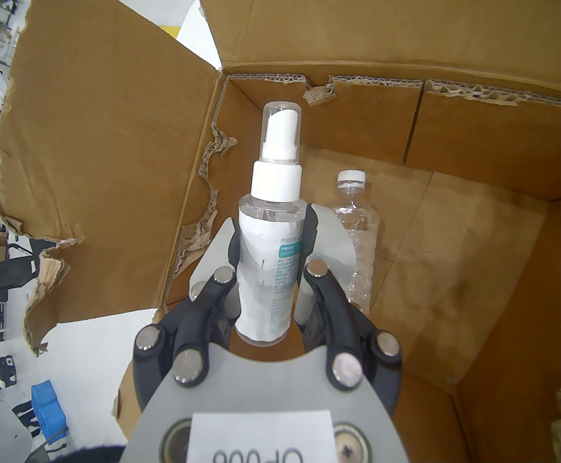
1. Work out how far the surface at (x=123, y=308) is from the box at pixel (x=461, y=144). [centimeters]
31.3
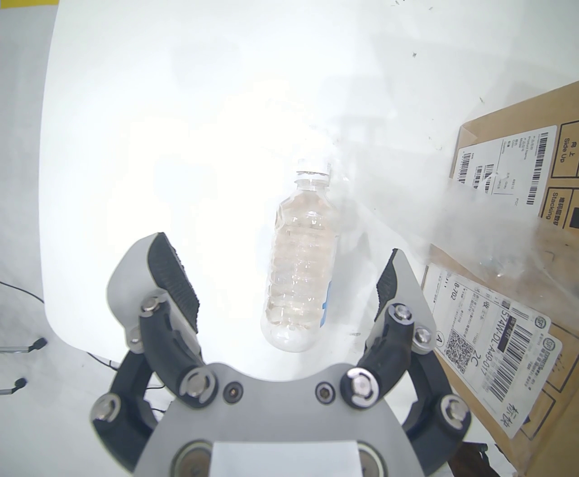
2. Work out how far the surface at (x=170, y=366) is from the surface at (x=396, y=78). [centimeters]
28.0
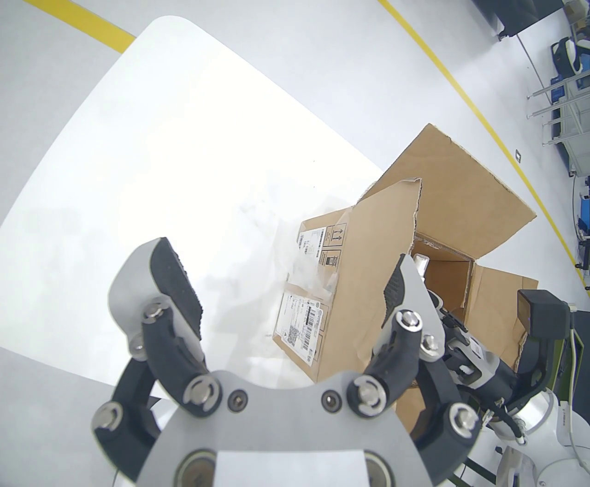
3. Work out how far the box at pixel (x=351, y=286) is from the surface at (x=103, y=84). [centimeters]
46.8
